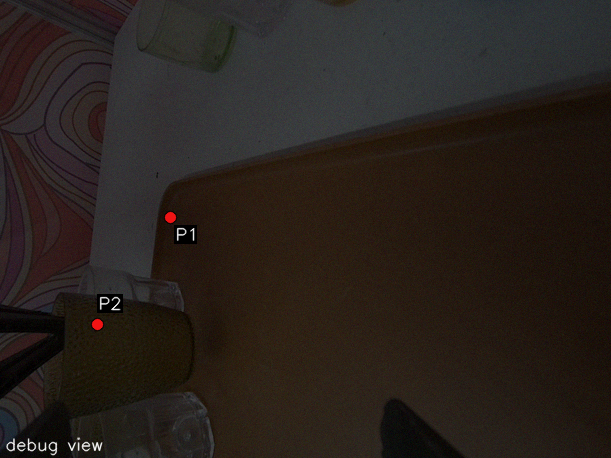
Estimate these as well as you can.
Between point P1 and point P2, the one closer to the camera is point P2.
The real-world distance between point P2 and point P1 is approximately eighteen centimetres.
